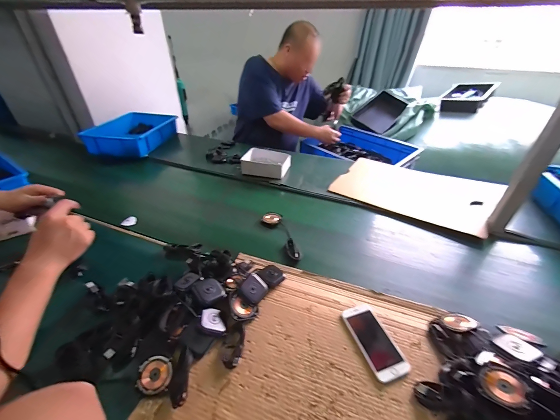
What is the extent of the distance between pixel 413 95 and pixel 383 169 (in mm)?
1312

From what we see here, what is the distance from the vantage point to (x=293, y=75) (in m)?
1.33

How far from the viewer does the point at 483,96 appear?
1800 millimetres

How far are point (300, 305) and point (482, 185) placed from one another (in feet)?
3.12

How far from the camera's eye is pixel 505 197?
70.3 centimetres

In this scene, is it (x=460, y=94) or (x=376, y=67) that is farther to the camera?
(x=376, y=67)

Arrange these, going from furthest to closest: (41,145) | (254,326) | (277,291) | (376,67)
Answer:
1. (376,67)
2. (41,145)
3. (277,291)
4. (254,326)

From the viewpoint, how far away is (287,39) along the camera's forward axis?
47.90 inches

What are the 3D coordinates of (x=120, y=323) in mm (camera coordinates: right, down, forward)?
(-301, 214, 474)

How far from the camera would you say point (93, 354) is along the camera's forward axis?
44.4cm

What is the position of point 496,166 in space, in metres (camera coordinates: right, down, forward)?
(1.232, -0.248, 1.429)

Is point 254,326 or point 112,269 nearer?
point 254,326

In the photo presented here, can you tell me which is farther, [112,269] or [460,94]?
[460,94]

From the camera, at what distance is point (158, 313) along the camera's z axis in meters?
0.49

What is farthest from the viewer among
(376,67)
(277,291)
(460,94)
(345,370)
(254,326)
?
(376,67)

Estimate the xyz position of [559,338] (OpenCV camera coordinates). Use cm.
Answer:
(54.3, 25.0, 48.7)

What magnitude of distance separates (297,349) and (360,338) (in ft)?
0.40

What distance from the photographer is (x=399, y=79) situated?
7.266 feet

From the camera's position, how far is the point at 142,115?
133.6 centimetres

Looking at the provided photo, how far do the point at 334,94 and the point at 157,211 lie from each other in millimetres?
948

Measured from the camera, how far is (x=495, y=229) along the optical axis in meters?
0.72

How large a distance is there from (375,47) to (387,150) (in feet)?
4.36

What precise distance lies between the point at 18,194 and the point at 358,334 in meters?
0.89
